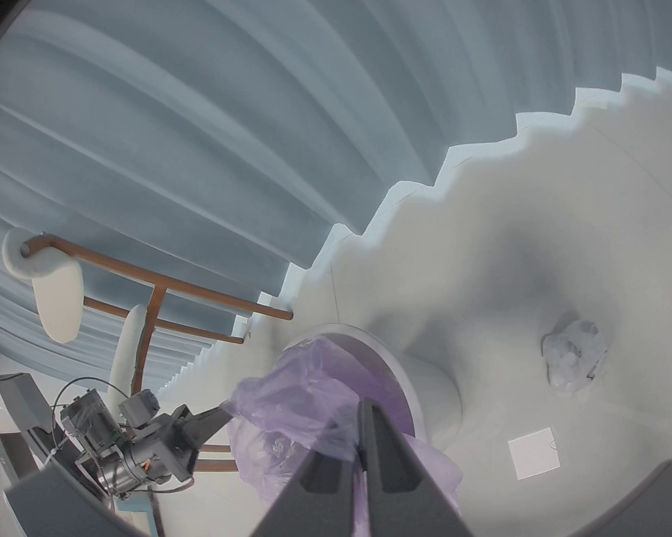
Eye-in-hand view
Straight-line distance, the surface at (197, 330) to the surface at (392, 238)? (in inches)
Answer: 29.0 inches
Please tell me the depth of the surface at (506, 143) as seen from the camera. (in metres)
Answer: 0.384 metres
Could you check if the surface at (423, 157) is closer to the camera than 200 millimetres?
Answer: No
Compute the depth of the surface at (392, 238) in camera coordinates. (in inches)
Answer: 20.5 inches
